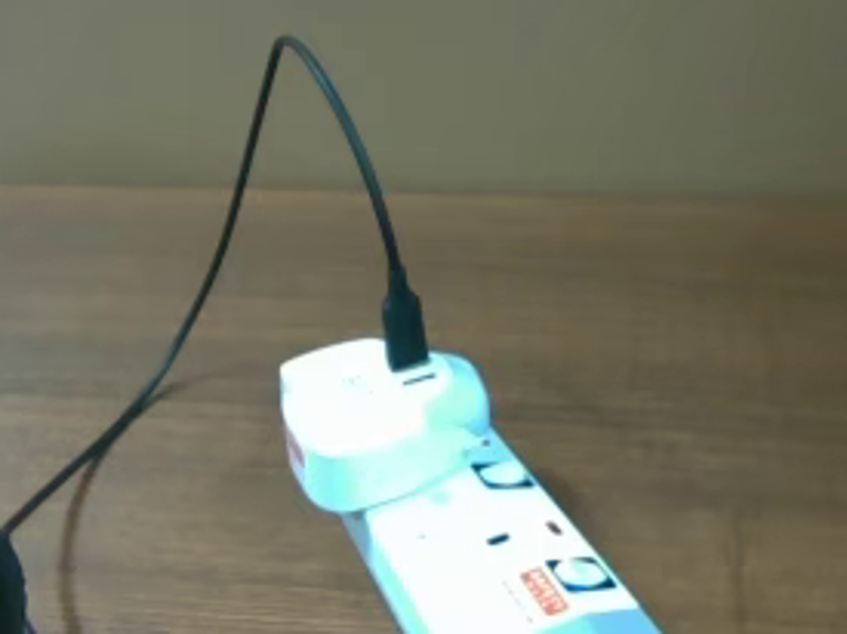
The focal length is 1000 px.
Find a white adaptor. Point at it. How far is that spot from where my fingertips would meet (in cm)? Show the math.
Where the fingertips would meet: at (502, 597), depth ≈ 9.5 cm
White adaptor: at (386, 429), depth ≈ 33.3 cm
Ahead = object depth - fingertip depth = 33.3 - 9.5 = 23.8 cm
Right of the fingertips ≈ -3.9 cm
Down from the fingertips ≈ 3.1 cm
Distance = √(ahead² + right² + down²) = √(23.8² + (-3.9)² + 3.1²) = 24.3 cm
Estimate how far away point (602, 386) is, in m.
0.45
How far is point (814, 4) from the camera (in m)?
0.58
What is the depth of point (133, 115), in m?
0.64
